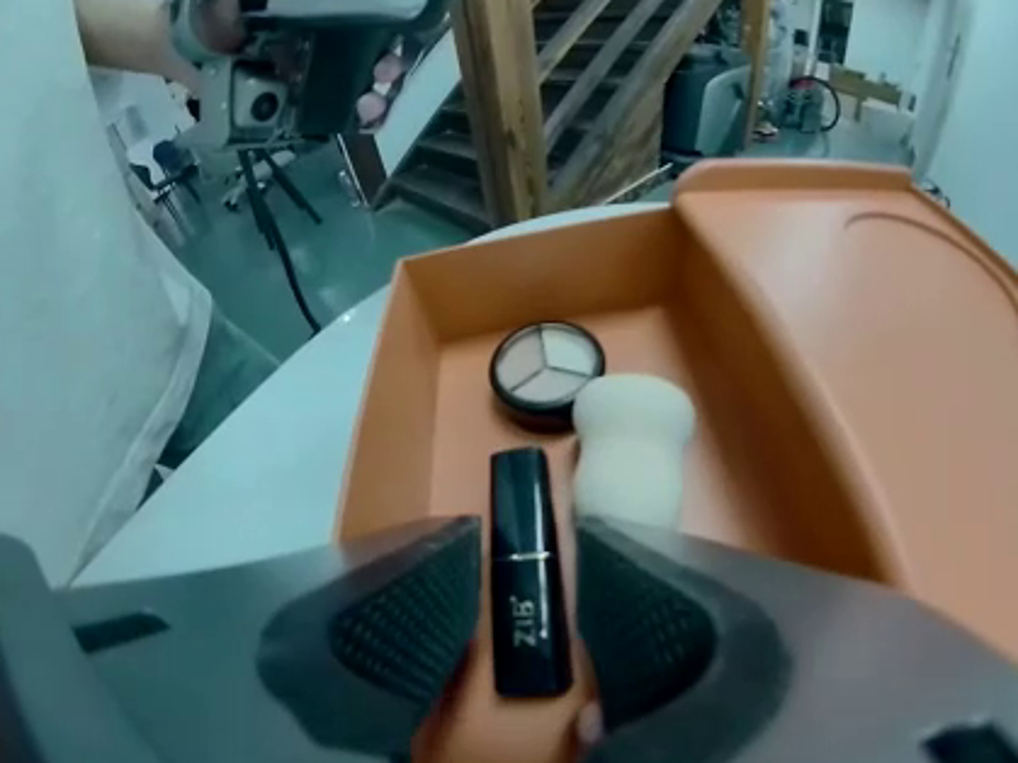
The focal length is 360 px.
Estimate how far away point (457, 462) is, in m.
0.144
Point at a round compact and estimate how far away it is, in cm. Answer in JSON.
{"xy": [550, 360], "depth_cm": 15.4}
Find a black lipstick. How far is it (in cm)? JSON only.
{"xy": [530, 569], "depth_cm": 10.2}
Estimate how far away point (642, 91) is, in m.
1.422
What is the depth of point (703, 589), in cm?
5.9
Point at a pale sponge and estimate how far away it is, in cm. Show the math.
Location: (632, 436)
Opposite edges: (579, 443), (686, 454)
Size in pixels = sqrt((686 - 579)^2 + (454 - 443)^2) = 108 px
Real size ≈ 3.3 cm
Distance = focal length * real size / size in pixels = 360 * 3.3 / 108 = 11.0 cm
